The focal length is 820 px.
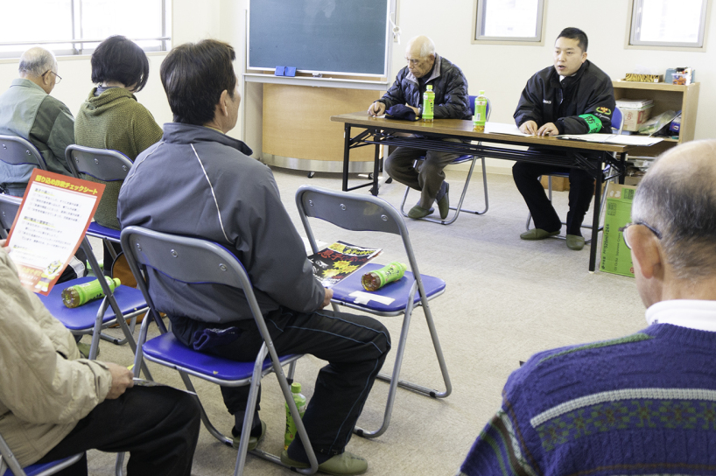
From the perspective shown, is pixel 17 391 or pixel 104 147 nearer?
pixel 17 391

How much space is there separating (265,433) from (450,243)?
2.59m

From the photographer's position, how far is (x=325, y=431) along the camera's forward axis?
2357mm

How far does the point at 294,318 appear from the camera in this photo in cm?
217

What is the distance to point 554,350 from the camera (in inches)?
40.1

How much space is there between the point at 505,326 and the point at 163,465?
218 cm

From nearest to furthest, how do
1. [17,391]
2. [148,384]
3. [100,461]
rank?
[17,391] < [148,384] < [100,461]

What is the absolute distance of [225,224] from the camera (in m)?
2.00

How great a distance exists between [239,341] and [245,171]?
1.45 ft

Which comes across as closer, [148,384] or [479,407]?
[148,384]

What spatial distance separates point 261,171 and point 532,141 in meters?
2.84

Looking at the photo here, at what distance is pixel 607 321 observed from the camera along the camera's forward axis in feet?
12.4

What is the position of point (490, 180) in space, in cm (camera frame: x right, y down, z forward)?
(113, -49, 708)

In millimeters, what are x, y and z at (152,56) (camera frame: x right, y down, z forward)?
(-1680, -1488, 6576)

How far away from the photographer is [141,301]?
97.2 inches

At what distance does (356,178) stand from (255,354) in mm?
4851

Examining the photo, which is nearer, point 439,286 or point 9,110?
point 439,286

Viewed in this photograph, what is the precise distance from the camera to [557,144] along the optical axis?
4464 millimetres

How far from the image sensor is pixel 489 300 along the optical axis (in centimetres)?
400

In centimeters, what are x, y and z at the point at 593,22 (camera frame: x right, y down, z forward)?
(189, -175, 673)

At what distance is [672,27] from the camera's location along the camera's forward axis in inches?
259

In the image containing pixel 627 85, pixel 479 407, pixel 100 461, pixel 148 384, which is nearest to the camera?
pixel 148 384

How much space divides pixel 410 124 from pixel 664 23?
2735 millimetres
